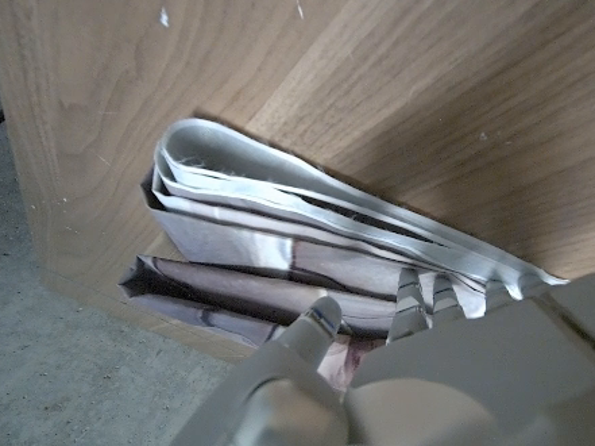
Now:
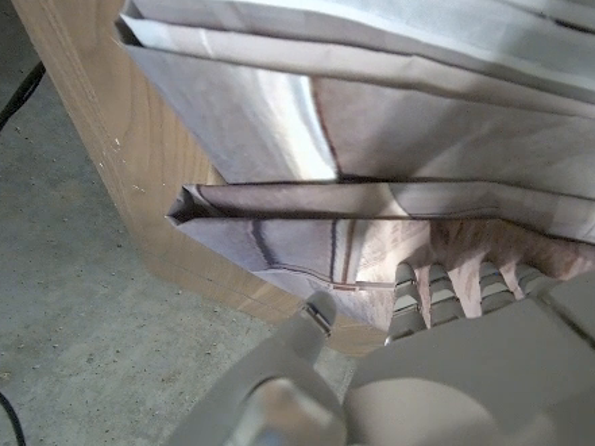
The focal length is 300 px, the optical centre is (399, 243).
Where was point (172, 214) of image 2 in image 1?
[123, 282]
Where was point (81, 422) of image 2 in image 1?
out of view
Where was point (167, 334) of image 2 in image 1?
[59, 356]
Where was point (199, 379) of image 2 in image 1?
[93, 406]
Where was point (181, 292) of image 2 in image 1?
[82, 309]
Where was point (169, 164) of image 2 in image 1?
[116, 223]
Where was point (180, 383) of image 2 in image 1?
[68, 411]
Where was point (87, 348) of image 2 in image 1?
out of view
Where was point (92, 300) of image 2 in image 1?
out of view
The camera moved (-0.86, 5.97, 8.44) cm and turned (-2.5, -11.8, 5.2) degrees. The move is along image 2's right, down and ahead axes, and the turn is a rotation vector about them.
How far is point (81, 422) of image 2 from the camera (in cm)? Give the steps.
Same point in image 1: out of view, so can't triangulate
Depth ≈ 70.2 cm
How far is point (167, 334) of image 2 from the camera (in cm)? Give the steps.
Same point in image 1: (59, 356)
Lens distortion: small, but non-square pixels can throw off triangulation
Depth ≈ 83.4 cm
